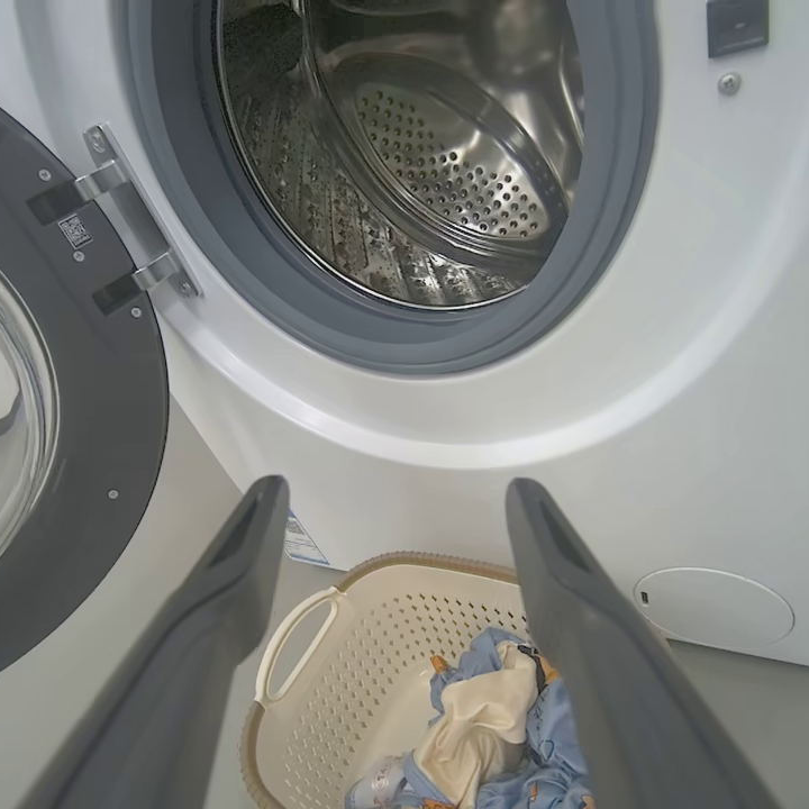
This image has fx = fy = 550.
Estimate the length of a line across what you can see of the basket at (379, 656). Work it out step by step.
True span ≈ 22.9 cm
Opposite edges: (241, 768), (493, 565)
Span in pixels = √((493 - 241)² + (768 - 565)²) = 324 px
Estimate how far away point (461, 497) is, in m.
0.448
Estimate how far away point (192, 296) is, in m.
0.447
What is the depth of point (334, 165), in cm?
58.5
